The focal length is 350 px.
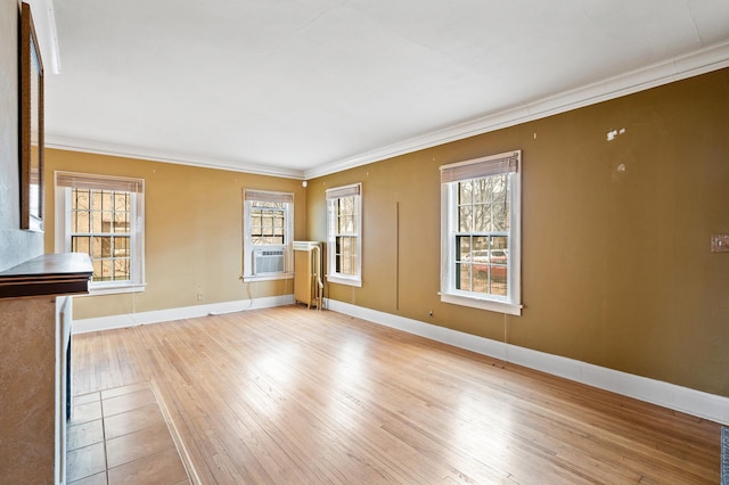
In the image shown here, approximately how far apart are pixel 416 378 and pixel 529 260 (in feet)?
5.36

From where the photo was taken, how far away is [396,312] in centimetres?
508

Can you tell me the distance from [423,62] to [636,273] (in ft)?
7.91

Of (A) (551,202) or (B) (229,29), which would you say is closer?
(B) (229,29)

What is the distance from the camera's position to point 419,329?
15.5 feet

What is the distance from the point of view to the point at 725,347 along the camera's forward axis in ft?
8.20

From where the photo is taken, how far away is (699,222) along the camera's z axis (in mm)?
2594

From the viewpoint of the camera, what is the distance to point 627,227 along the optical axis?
293 centimetres

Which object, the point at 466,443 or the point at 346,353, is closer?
the point at 466,443

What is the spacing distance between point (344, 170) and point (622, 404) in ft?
15.6

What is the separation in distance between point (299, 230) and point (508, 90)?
4743 mm

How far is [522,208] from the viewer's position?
11.9 feet

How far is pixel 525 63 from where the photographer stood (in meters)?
2.66

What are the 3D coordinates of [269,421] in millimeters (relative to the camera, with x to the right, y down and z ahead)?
(-675, 1273, 2512)

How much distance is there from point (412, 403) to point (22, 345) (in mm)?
2449

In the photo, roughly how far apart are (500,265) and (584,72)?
1.93 m

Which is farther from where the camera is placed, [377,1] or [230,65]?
[230,65]

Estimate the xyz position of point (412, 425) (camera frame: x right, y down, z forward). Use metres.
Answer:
(0.34, 1.28, 2.48)

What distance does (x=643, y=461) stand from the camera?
2080 mm

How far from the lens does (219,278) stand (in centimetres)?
599

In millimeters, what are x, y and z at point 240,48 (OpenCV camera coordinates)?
(-857, -1347, 2455)

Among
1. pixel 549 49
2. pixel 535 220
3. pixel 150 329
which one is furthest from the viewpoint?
pixel 150 329

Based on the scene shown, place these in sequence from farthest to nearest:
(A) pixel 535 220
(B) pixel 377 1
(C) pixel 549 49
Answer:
(A) pixel 535 220 > (C) pixel 549 49 > (B) pixel 377 1
